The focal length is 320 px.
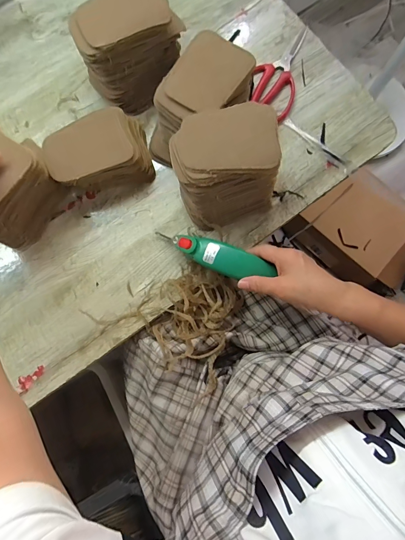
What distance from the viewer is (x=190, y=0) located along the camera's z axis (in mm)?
572

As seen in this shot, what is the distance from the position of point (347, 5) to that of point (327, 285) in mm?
1405

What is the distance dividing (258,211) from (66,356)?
1.145 ft

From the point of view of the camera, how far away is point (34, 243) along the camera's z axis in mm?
485

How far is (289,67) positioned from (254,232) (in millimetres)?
292

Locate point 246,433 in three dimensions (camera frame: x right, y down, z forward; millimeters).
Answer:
(37, 137, 268)

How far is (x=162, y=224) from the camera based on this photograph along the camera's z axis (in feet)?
1.612

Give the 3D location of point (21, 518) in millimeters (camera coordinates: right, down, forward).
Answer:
(-105, 145, 186)

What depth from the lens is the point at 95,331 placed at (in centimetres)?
46.0

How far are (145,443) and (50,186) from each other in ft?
1.313

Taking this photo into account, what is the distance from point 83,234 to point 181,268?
15.8 cm

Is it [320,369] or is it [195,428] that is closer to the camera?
[320,369]

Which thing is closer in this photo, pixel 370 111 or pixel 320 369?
pixel 320 369

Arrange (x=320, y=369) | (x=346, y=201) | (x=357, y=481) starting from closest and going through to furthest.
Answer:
(x=357, y=481), (x=320, y=369), (x=346, y=201)

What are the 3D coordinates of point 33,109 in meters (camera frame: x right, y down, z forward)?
(-0.281, -0.268, 0.534)

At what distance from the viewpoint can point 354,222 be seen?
92.6 centimetres

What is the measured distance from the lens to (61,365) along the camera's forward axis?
45.0 cm

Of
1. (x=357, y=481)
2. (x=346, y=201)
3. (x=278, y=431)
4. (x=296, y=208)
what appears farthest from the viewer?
(x=346, y=201)

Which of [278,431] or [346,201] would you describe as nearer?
[278,431]

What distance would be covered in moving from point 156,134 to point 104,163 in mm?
107

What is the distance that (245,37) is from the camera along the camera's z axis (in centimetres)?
56.0

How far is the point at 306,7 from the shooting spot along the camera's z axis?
1.144m

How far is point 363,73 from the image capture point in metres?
1.102
